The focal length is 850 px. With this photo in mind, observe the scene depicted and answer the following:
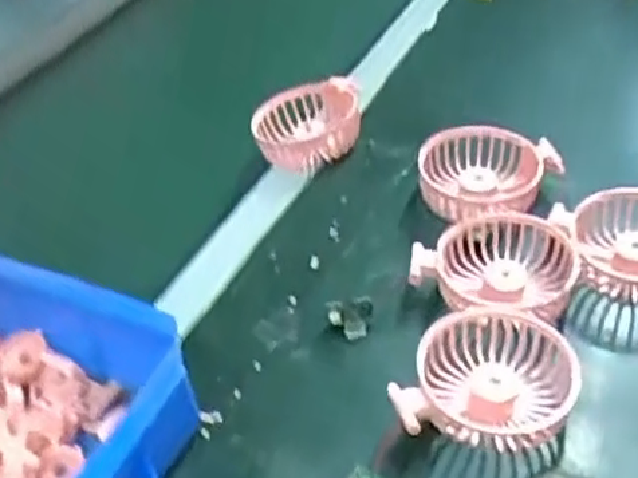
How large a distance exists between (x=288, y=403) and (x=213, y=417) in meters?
0.046

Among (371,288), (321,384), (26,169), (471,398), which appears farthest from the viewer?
(26,169)

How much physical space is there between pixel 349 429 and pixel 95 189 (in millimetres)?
1357

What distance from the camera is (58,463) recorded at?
46.9cm

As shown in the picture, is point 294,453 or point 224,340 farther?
point 224,340

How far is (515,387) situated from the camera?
1.613 feet

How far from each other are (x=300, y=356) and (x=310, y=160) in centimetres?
19.3

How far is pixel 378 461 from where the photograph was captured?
1.572 ft

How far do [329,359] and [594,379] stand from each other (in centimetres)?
16.2

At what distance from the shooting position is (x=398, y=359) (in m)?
0.535

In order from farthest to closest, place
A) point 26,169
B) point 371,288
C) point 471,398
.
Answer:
point 26,169 > point 371,288 > point 471,398

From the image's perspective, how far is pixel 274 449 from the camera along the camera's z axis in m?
0.494

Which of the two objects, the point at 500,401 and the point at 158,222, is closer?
the point at 500,401

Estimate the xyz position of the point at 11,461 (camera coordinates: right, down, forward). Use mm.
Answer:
(-168, 121, 460)

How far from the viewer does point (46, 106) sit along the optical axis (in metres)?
1.557

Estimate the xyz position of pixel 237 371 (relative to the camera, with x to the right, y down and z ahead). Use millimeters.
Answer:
(-51, 84, 536)

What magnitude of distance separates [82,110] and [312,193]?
1014 mm

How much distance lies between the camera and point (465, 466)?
46.7 centimetres

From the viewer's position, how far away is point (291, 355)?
0.548 m

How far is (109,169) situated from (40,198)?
16.5 cm

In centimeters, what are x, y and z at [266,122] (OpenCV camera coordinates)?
(-4.4, -9.7, 71.3)

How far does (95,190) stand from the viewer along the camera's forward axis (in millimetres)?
1766

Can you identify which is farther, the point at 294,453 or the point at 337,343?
the point at 337,343
